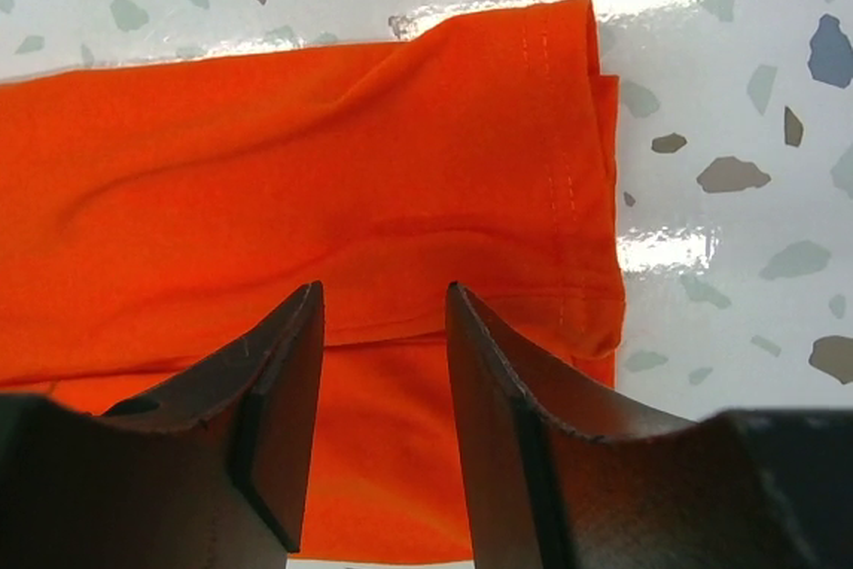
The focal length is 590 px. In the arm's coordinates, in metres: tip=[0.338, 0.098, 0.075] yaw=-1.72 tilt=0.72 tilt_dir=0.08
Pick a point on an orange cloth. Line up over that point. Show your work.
Orange cloth: at (103, 224)
Spot straight below the gripper: (416, 254)
Offset right in the image ≈ -0.118 m
Offset up in the image ≈ 0.007 m
Image right, in the arm's axes = (cos(yaw), sin(yaw)) = (cos(-1.72), sin(-1.72)) = (-0.149, -0.989)
Image up, in the arm's axes = (-sin(yaw), cos(yaw)) = (0.989, -0.149)
Move = offset right × image right + offset up × image up = -0.118 × (-0.149, -0.989) + 0.007 × (0.989, -0.149) = (0.025, 0.116) m
New position = tip + move = (0.338, 0.098) + (0.025, 0.116) = (0.363, 0.214) m
Length of the move = √(0.025² + 0.116²) = 0.119 m
Already lined up (within 0.02 m)? 0.119 ≥ 0.02, so no
